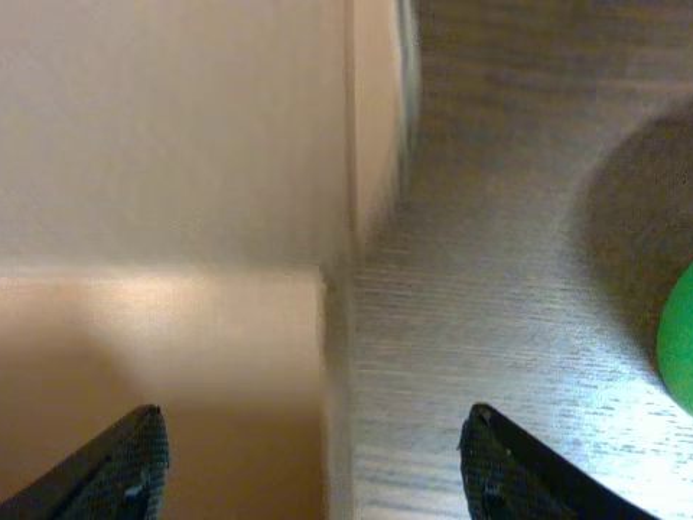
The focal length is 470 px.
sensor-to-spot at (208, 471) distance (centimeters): 19.0
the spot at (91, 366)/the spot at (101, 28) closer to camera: spot at (101, 28)
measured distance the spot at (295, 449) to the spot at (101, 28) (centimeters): 17.1
